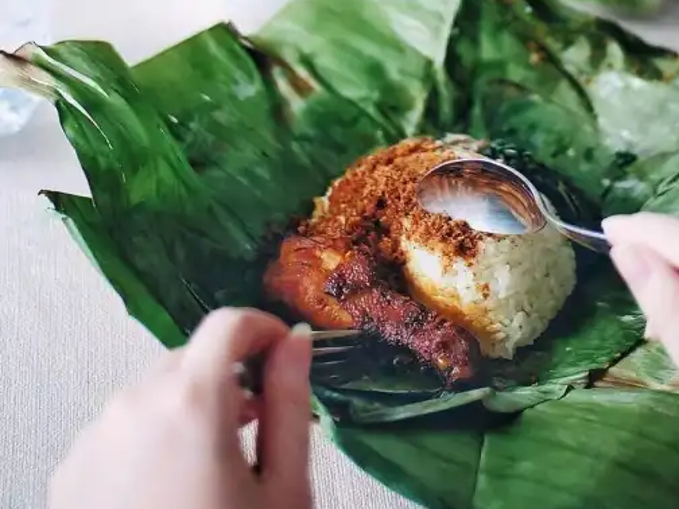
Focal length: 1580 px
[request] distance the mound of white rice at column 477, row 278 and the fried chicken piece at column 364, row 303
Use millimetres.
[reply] 56mm
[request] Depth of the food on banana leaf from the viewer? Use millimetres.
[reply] 742mm
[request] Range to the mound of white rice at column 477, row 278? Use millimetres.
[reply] 739mm
